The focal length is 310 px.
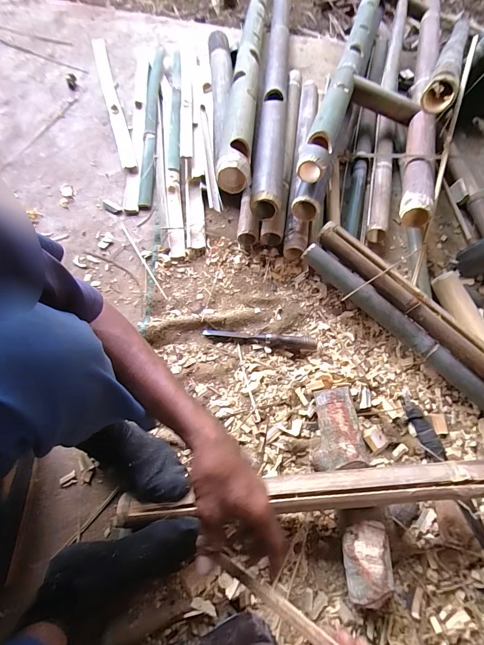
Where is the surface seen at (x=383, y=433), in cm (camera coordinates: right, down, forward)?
(27.6, 21.7, 61.1)

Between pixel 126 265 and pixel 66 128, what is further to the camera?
pixel 66 128

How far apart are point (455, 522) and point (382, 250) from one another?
58.9 cm

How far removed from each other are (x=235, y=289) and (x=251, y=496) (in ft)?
1.58

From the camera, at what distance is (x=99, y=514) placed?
55.0cm

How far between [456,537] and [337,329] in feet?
1.38

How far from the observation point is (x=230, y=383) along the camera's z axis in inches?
25.39

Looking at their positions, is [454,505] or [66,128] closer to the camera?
[454,505]

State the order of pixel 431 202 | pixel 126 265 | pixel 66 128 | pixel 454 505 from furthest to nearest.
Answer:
pixel 66 128 → pixel 126 265 → pixel 431 202 → pixel 454 505

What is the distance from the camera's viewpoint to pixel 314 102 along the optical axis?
0.92 meters

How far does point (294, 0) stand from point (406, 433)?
214.6 centimetres

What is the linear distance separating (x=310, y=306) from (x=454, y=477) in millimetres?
402

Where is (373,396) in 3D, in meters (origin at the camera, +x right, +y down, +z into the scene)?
(0.268, 0.150, 0.636)

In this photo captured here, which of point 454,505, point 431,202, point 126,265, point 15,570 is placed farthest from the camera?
point 126,265

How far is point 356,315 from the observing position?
0.71 m

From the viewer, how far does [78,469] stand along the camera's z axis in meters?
0.57

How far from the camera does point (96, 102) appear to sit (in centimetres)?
94.1

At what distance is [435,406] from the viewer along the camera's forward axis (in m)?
0.64

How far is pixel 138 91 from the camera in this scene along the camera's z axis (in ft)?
3.12

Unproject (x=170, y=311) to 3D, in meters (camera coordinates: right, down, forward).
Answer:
(-0.160, -0.025, 0.698)

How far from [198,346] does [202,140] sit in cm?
57.6

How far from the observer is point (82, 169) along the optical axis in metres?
0.84

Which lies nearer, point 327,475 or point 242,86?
point 327,475
